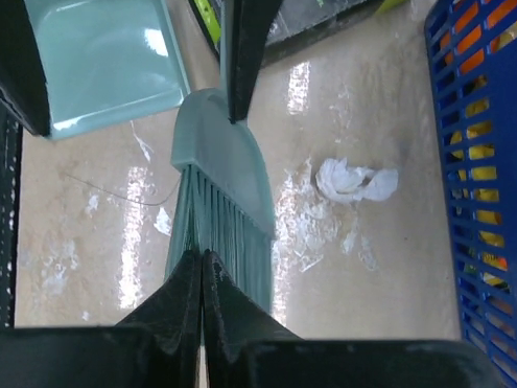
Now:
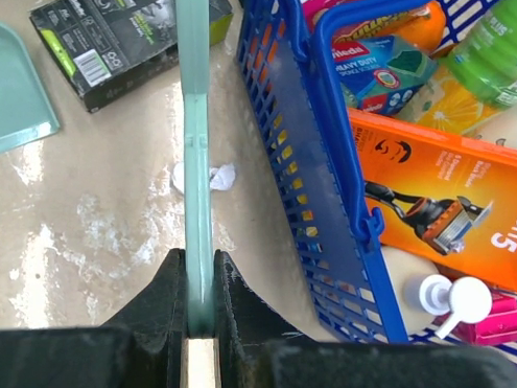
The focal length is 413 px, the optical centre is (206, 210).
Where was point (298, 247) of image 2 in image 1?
[459, 283]
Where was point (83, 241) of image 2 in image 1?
hidden
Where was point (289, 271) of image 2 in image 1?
[439, 306]
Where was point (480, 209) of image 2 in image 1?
out of view
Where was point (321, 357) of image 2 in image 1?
on the gripper
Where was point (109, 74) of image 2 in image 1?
hidden
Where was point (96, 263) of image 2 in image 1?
hidden
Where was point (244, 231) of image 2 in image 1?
[392, 250]
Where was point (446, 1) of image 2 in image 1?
out of view
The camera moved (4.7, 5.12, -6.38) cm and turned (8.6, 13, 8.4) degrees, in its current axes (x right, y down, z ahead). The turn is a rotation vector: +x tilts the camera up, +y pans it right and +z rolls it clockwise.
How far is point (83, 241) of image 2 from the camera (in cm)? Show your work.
In image 1: hidden, so can't triangulate
Estimated depth ~ 42.7 cm
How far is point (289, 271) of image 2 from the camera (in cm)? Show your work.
In image 1: (439, 306)
Lens distortion: small
Without the rotation = (439, 306) rotated by (-8.6, -13, -8.4) degrees = (349, 334)
Disparity in y = 334 - 271 = 63 px
Pixels from centre = 334 - 210 = 124 px
Depth = (focal length * move down - pixels from centre * move ahead) / disparity = (413 * 5.12 - 124 * (-6.38)) / 63 = (2114.56 - (-791.12)) / 63 = 2905.68 / 63 = 46.1 cm
